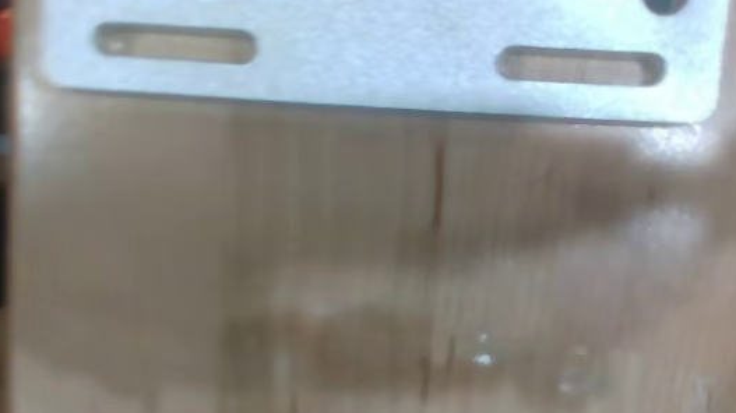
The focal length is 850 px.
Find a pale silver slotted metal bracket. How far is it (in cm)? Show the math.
Pixel: (370, 52)
Opposite edges: (37, 60), (721, 60)
Apparent span = 721 - 37 = 684 px
Actual span: about 12.5 cm
Depth = focal length * actual span / apparent span = 850 * 12.5 / 684 = 15.5 cm
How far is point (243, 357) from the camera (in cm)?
17.5
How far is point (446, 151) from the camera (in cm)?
16.5
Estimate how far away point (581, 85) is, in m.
0.16
